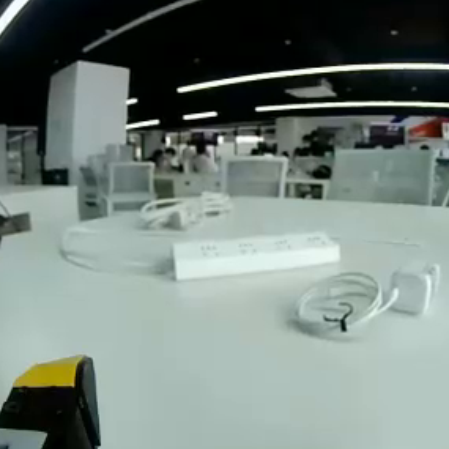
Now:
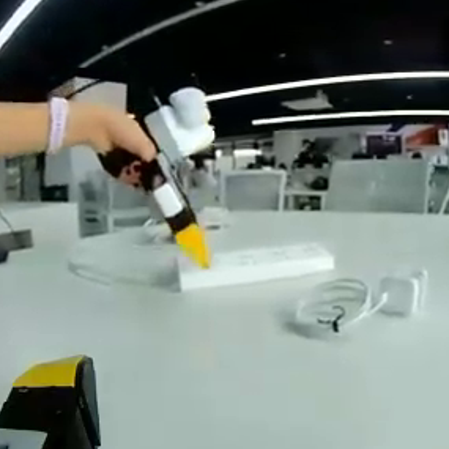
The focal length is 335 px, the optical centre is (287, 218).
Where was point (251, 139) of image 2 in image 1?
[253, 126]
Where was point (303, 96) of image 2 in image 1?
[307, 84]
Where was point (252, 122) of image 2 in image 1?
[255, 108]
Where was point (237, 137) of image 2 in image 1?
[239, 124]
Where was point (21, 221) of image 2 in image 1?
[18, 204]
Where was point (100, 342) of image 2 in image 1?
[95, 333]
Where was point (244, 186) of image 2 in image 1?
[246, 173]
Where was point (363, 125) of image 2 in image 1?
[366, 115]
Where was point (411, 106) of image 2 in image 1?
[416, 97]
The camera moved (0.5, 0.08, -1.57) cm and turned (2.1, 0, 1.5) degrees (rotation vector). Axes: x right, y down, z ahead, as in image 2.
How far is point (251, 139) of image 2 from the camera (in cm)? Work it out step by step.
Same point in image 1: (253, 126)
Lens distortion: small
Without the rotation = (253, 126) rotated by (-2.1, 0, -1.5) degrees = (251, 140)
Parallax in y = 140 - 139 = 1 px, too small to triangulate
Depth by eye ≈ 523.3 cm
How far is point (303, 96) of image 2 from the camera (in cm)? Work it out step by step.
Same point in image 1: (307, 84)
Lens distortion: too large to triangulate
Depth by eye ≈ 490.2 cm
